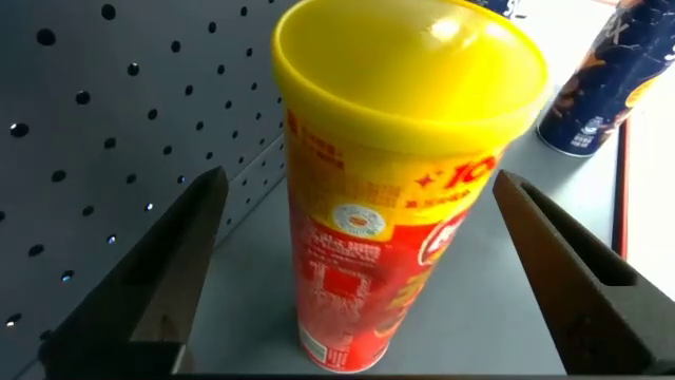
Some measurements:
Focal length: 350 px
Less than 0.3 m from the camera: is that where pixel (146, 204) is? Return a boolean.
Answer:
True
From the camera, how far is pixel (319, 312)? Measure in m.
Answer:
Roughly 0.160 m
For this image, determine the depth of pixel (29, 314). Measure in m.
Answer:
Roughly 0.162 m
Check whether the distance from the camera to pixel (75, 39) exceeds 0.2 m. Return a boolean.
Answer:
False
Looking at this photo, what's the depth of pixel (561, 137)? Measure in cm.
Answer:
Roughly 37.2 cm
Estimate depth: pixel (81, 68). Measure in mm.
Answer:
Roughly 135 mm
